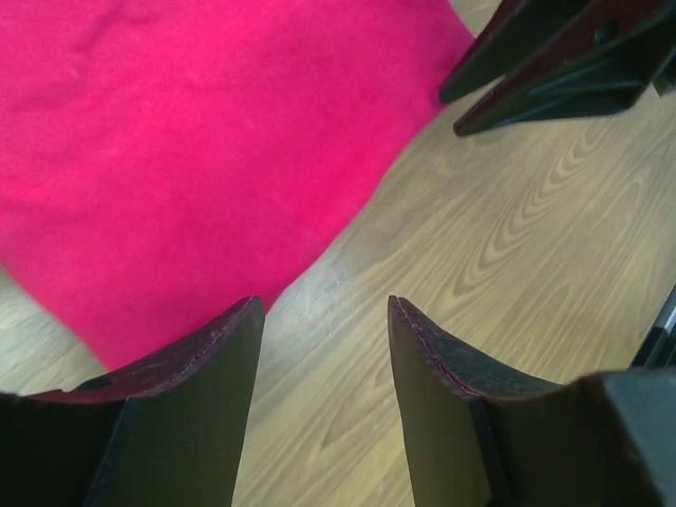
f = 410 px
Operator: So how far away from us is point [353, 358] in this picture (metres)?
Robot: 0.233 metres
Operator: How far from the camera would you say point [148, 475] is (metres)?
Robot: 0.064 metres
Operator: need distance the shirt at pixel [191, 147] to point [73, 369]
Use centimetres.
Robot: 10.5 centimetres
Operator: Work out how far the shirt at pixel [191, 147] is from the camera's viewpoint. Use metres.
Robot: 0.182 metres
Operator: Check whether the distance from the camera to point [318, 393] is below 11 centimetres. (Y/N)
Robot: N
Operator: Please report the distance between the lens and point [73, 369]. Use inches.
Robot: 6.6 inches
